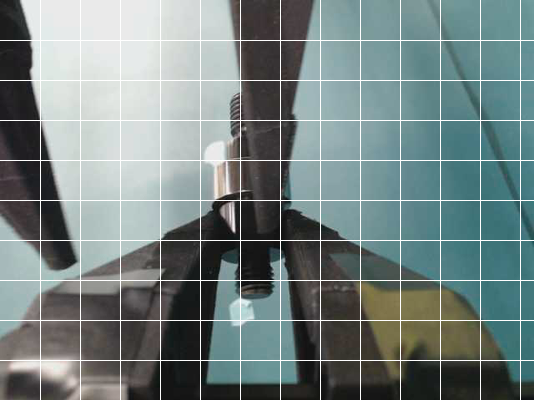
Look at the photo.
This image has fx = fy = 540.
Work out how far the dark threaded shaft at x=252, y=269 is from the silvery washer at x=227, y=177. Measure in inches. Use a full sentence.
The distance separating the dark threaded shaft at x=252, y=269 and the silvery washer at x=227, y=177 is roughly 1.1 inches.
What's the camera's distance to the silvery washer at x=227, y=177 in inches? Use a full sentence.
From the lens, the silvery washer at x=227, y=177 is about 6.2 inches away.
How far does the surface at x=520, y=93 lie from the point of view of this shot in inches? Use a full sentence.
The camera sees the surface at x=520, y=93 at a depth of 12.9 inches.
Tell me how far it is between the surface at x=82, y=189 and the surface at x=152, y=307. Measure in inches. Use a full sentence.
The distance of the surface at x=82, y=189 from the surface at x=152, y=307 is about 10.6 inches.
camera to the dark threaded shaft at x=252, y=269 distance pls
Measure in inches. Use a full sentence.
The dark threaded shaft at x=252, y=269 lies at roughly 6.0 inches from the camera.
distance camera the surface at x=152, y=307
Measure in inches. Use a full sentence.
The camera's distance to the surface at x=152, y=307 comes out to 3.0 inches.
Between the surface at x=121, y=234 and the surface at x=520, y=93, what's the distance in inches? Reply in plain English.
Straight-line distance, the surface at x=121, y=234 to the surface at x=520, y=93: 9.9 inches.
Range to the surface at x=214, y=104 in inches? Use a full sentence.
Along the camera's viewing axis, the surface at x=214, y=104 is 13.6 inches out.
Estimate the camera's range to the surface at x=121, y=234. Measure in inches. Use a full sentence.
Measured from the camera, the surface at x=121, y=234 is 12.2 inches away.
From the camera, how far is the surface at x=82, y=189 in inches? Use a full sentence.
As far as I can tell, the surface at x=82, y=189 is 12.9 inches from the camera.
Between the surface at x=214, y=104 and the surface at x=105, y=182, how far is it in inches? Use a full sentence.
From the surface at x=105, y=182 to the surface at x=214, y=104 it is 3.3 inches.
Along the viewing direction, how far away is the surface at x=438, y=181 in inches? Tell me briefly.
The surface at x=438, y=181 is at a depth of 12.0 inches.
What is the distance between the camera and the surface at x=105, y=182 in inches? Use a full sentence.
As far as I can tell, the surface at x=105, y=182 is 12.9 inches from the camera.
